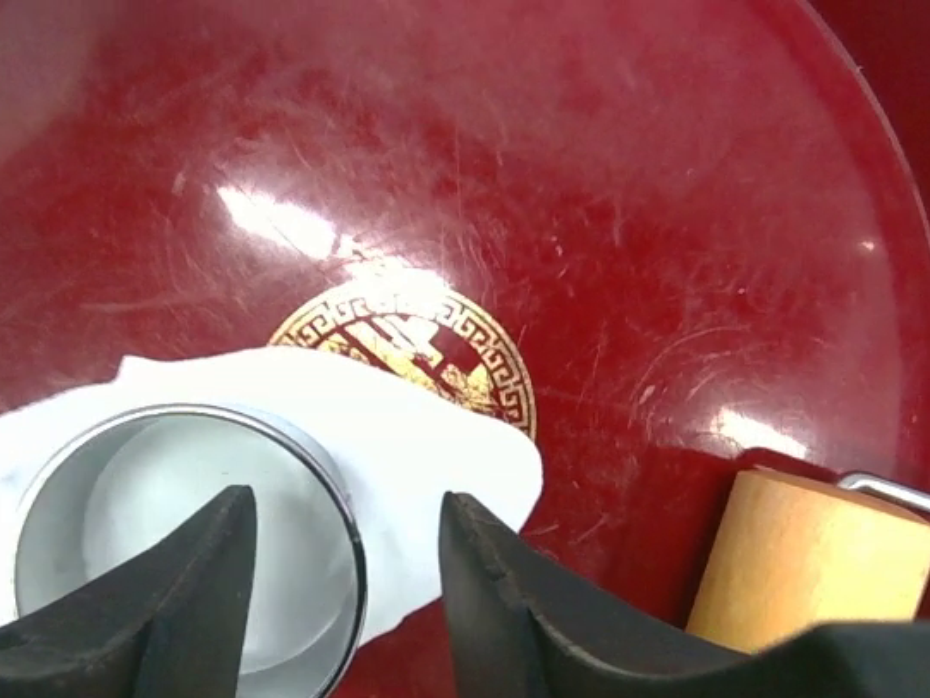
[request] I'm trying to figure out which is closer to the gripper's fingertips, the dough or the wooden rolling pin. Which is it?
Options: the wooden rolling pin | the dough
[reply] the dough
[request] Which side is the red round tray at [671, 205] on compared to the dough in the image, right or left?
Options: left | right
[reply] right
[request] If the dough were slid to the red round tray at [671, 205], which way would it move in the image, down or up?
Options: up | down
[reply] up
